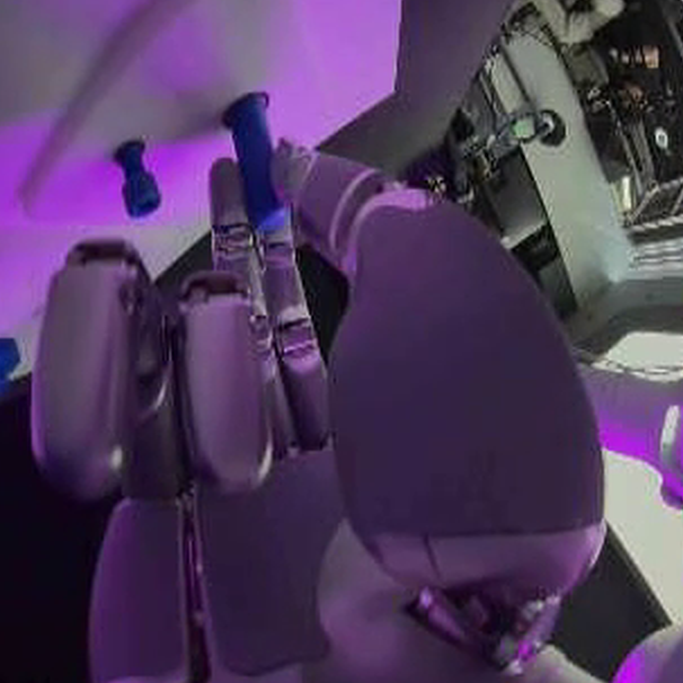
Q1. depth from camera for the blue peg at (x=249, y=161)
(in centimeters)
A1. It's 11.0 centimeters away.

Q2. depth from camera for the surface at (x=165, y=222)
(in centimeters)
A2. It's 15.9 centimeters away.

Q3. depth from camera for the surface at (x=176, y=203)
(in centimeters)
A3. It's 14.8 centimeters away.

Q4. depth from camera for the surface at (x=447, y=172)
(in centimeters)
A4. It's 50.9 centimeters away.

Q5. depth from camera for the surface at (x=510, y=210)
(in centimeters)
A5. It's 119.4 centimeters away.

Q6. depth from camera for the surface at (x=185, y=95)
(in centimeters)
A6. It's 8.1 centimeters away.

